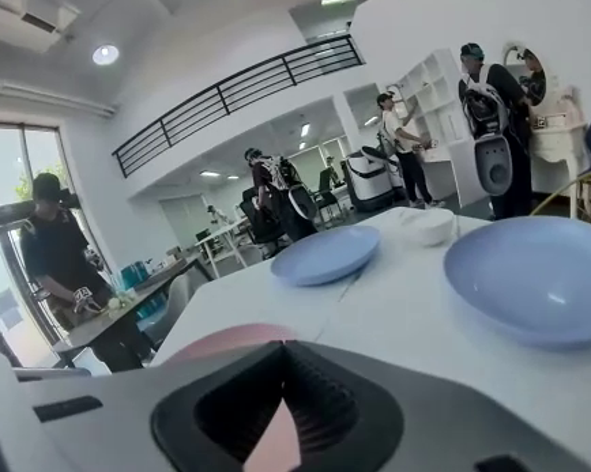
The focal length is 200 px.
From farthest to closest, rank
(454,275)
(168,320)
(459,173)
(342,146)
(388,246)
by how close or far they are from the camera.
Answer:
(342,146) → (459,173) → (168,320) → (388,246) → (454,275)

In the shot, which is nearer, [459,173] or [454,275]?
[454,275]

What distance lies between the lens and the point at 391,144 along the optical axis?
8.250 ft

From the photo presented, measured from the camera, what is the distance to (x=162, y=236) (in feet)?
15.762

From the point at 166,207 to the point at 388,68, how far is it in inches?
245.58

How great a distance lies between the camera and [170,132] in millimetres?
3781

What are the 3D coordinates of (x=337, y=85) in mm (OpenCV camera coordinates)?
(830, -2938, 3464)

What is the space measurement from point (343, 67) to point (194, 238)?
20.289 feet

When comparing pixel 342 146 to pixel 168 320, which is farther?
pixel 342 146

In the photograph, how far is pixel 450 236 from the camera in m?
0.321

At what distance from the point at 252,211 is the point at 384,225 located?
2548 millimetres

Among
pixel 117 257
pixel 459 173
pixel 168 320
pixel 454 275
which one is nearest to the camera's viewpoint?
pixel 454 275

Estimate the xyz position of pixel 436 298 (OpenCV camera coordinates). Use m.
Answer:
(0.174, 0.076, 0.219)

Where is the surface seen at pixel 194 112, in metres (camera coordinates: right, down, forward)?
(-2.116, -2.649, 3.690)

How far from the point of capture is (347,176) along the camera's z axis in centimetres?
355.3

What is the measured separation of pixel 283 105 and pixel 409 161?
8.407ft

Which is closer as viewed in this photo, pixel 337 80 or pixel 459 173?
pixel 459 173

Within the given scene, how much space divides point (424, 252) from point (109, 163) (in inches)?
227.84

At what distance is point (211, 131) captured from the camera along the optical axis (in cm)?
370.2

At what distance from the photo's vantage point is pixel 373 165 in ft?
10.424

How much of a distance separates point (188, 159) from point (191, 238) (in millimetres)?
2992

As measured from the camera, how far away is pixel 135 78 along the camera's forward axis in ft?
10.870

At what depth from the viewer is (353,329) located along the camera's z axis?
234 mm
